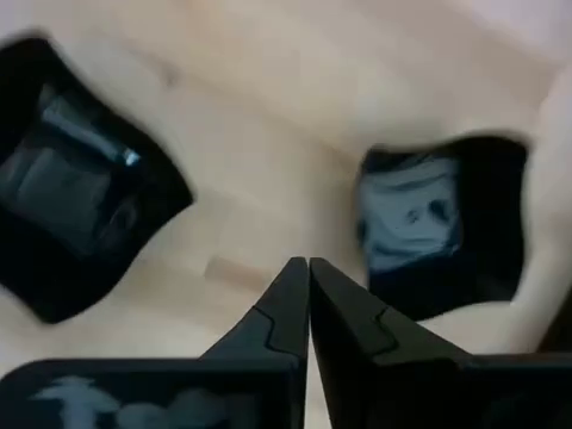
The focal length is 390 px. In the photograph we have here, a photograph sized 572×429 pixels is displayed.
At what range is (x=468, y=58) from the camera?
0.666 ft

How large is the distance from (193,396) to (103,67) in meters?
0.176

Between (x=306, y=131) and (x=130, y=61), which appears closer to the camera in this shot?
(x=130, y=61)

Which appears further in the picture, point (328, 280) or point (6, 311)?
point (6, 311)

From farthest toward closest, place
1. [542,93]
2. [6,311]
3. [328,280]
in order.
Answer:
1. [542,93]
2. [6,311]
3. [328,280]

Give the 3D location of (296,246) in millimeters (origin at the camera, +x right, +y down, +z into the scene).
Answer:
(5, 17, 209)

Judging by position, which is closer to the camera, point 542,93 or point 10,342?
point 10,342

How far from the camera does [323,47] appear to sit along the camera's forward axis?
0.616 ft

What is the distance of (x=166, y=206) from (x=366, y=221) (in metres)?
0.103

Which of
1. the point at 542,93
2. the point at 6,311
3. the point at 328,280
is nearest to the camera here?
the point at 328,280

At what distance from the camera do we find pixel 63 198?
169 mm

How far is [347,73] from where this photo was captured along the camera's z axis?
0.633 ft

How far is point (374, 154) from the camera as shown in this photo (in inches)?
8.00

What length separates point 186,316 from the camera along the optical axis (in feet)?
0.679

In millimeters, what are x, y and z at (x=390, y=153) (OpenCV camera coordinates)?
(54, -32, 204)

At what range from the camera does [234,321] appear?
213mm

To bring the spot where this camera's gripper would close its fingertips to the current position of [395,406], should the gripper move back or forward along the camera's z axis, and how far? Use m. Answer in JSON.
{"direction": "back", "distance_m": 0.059}

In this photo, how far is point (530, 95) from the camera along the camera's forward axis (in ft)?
0.704

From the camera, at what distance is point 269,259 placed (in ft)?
0.683

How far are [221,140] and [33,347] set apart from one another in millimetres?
144

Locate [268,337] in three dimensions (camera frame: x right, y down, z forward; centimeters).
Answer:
(-0.3, 2.0, 6.3)

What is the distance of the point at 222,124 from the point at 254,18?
0.051 m

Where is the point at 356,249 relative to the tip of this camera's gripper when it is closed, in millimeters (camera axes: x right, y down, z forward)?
(30, 1, 107)

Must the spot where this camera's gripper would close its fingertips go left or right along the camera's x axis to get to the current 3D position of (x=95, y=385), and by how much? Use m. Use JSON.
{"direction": "left", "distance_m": 0.026}

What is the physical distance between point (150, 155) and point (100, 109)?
0.029 m

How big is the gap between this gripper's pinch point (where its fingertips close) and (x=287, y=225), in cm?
9.7

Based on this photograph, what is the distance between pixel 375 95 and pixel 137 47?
116 mm
